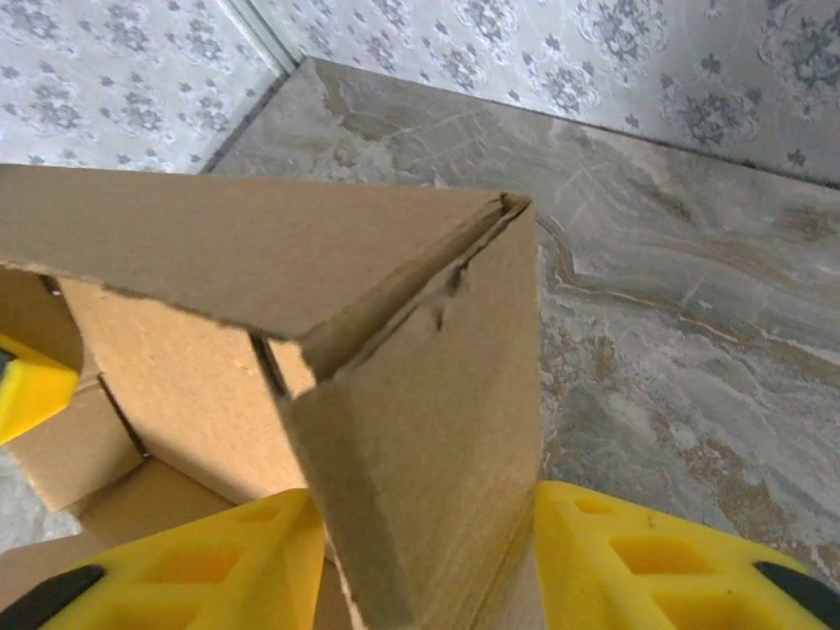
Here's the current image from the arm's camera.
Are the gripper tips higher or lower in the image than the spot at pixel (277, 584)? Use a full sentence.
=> In the image, the gripper tips appear higher than the spot at pixel (277, 584).
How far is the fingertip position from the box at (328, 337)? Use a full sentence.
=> The distance from the fingertips to the box at (328, 337) is 5.2 cm.
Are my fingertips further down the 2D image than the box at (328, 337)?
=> Yes.
